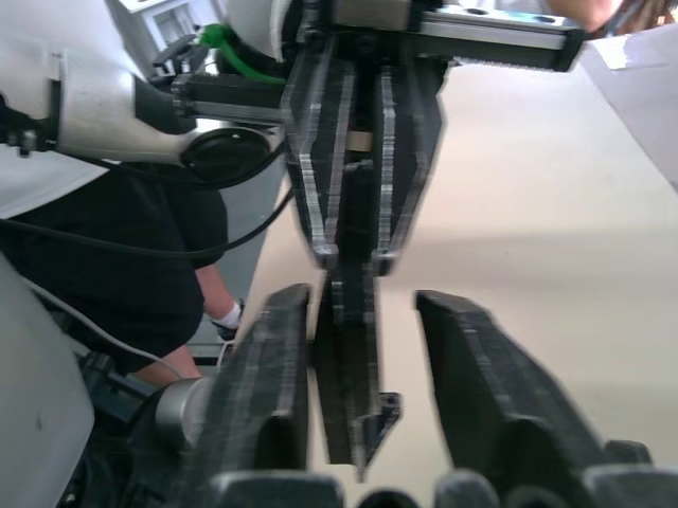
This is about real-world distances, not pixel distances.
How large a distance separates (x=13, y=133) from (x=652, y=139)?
20.98 inches

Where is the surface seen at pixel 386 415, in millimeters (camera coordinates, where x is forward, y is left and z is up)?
(104, -12, -41)

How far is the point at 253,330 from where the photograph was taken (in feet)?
0.243

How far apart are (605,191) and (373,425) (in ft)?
1.225

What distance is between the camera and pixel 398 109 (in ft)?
0.320

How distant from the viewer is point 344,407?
0.312 feet

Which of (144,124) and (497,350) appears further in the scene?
(144,124)

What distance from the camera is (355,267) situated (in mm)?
89

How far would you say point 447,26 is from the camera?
4.37 inches

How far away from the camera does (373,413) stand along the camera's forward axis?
0.095 metres

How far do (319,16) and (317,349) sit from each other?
0.280ft

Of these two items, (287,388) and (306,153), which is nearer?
(287,388)

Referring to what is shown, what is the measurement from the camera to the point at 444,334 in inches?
3.19

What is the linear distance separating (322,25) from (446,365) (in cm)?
8.9

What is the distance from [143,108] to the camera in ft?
0.887

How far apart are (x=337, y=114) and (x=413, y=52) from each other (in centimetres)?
3.5

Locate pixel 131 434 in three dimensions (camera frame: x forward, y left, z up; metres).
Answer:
(0.388, 0.196, -0.172)

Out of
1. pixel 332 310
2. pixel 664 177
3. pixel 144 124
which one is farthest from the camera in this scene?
pixel 664 177

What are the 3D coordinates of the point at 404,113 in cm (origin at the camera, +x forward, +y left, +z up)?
(9.7, -1.5, 3.3)

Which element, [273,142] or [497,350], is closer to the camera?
[497,350]

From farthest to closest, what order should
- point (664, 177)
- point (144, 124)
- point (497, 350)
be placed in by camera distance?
point (664, 177), point (144, 124), point (497, 350)

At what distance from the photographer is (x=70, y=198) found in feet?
1.878
